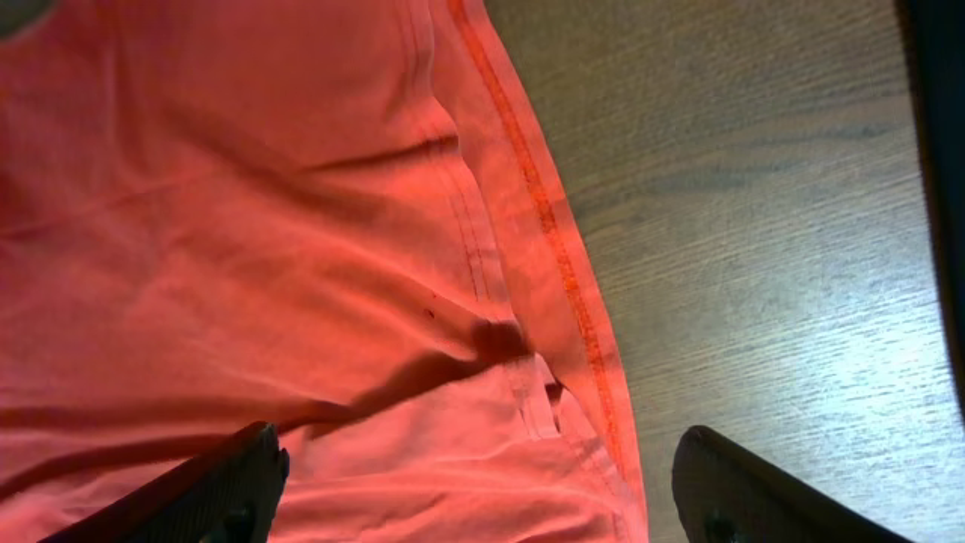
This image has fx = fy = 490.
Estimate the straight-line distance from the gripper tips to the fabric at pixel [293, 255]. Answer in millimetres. about 191 millimetres
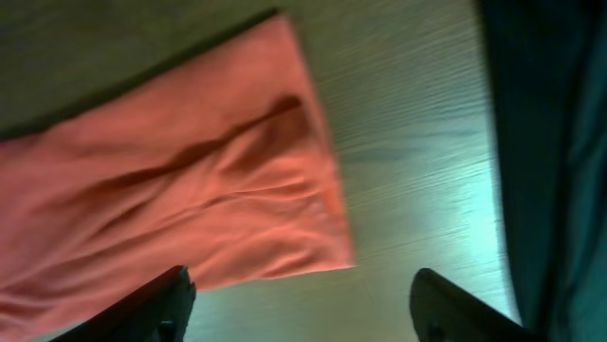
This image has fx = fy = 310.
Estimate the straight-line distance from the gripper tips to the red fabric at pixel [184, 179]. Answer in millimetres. about 163 millimetres
